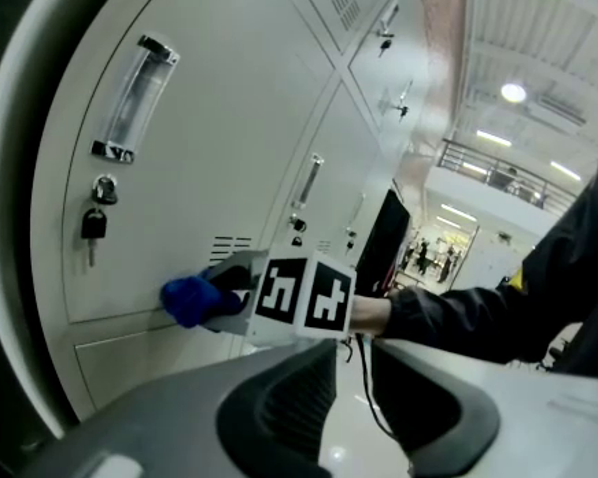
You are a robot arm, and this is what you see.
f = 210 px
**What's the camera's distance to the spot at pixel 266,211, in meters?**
About 0.335 m.

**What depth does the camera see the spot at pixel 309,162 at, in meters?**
About 0.363 m.

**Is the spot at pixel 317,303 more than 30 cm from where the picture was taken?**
No.

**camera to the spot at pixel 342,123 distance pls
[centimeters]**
About 38.5 cm.

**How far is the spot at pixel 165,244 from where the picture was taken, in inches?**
About 8.9 in.

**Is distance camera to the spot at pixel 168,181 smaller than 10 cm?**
No.

